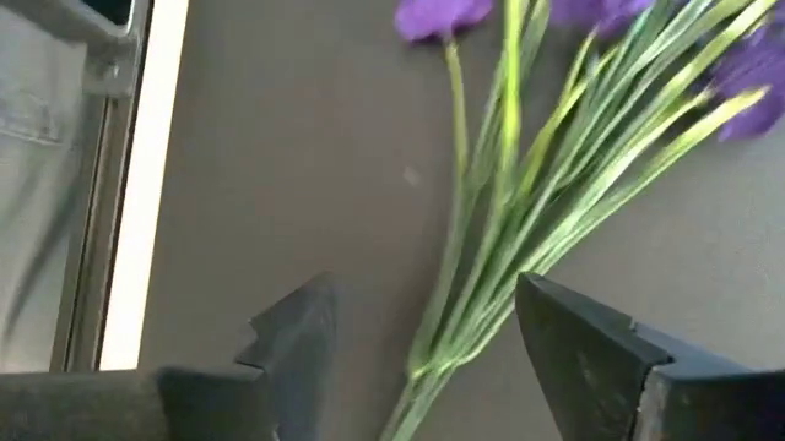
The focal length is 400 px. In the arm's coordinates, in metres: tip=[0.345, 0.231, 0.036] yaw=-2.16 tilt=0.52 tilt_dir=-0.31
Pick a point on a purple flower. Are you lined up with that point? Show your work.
Purple flower: at (426, 17)
Going straight down, the gripper lands at: (444, 286)
Offset right in the image: about -0.005 m
Offset up in the image: about 0.098 m
Image right, in the arm's axes = (cos(yaw), sin(yaw)) = (cos(-2.16), sin(-2.16)) = (-0.556, -0.831)
Image up, in the arm's axes = (-sin(yaw), cos(yaw)) = (0.831, -0.556)
Move = offset right * image right + offset up * image up = -0.005 * (-0.556, -0.831) + 0.098 * (0.831, -0.556) = (0.084, -0.050) m
New position = tip + move = (0.345, 0.231) + (0.084, -0.050) = (0.429, 0.181) m
Length of the move = sqrt(0.084^2 + (-0.050)^2) = 0.098 m
Lined up (within 0.02 m)? 0.098 >= 0.02, so no
